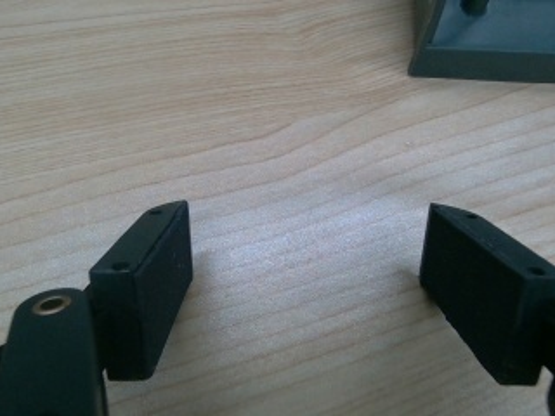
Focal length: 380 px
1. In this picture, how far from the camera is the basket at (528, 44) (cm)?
Its depth is about 13.7 cm.
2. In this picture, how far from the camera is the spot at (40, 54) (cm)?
Its depth is about 15.1 cm.
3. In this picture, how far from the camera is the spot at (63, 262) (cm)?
Its depth is about 11.0 cm.
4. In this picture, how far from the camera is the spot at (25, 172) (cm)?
Its depth is about 12.5 cm.
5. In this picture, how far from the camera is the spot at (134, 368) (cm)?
Its depth is about 6.8 cm.
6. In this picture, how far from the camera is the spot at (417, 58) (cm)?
Its depth is about 14.2 cm.
